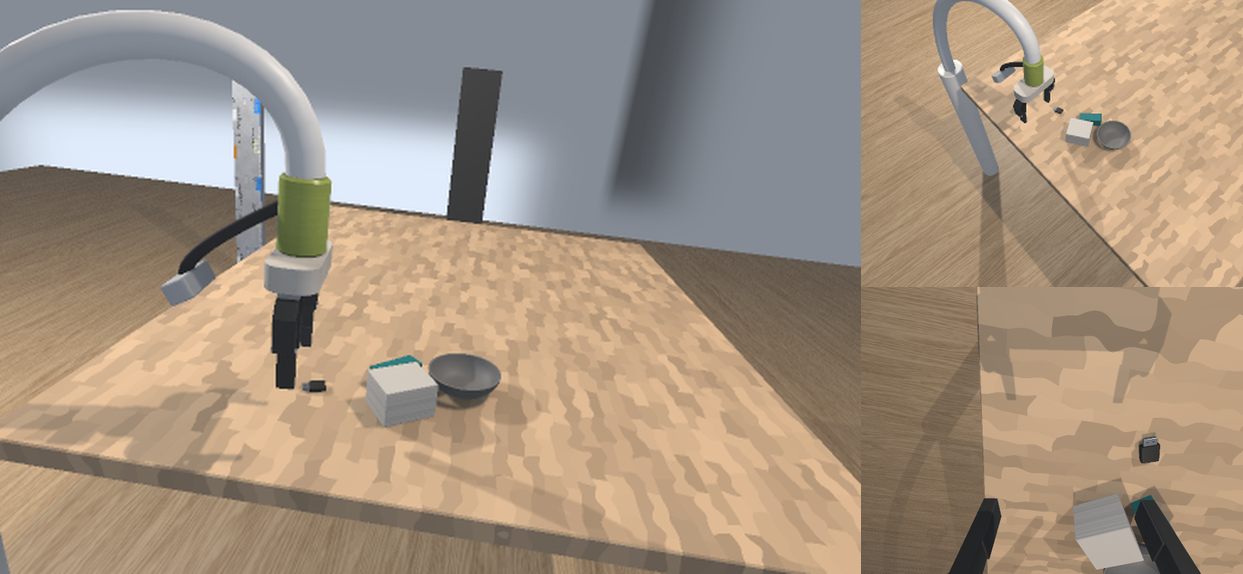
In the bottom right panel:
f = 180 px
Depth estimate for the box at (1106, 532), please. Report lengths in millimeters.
199
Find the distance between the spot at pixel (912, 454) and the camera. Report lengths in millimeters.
1205
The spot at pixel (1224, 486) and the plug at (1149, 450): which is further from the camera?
spot at pixel (1224, 486)
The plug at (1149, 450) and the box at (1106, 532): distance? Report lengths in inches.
4.1
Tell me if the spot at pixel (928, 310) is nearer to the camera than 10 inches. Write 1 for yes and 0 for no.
0
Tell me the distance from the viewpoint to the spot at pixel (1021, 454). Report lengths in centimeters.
21.1
